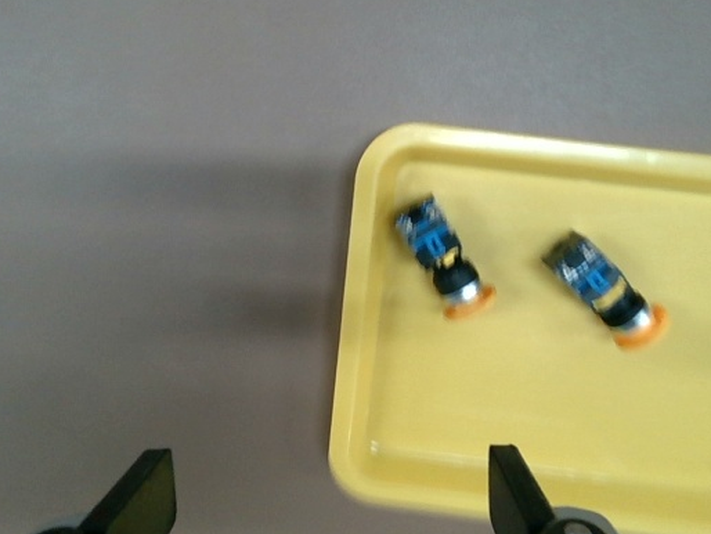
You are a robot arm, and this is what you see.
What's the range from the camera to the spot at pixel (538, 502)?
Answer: About 116 mm.
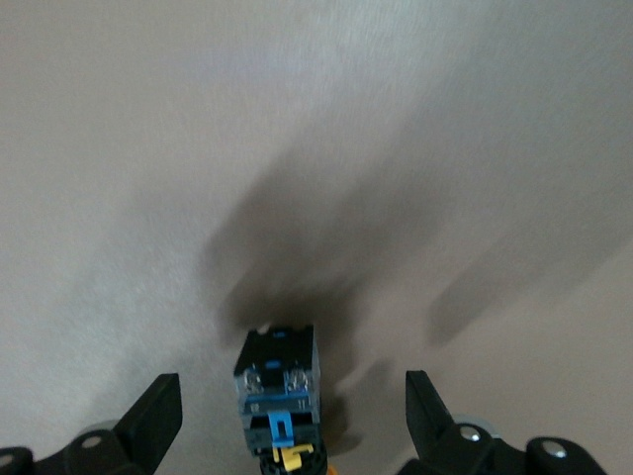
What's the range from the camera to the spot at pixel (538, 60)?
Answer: About 141 mm.
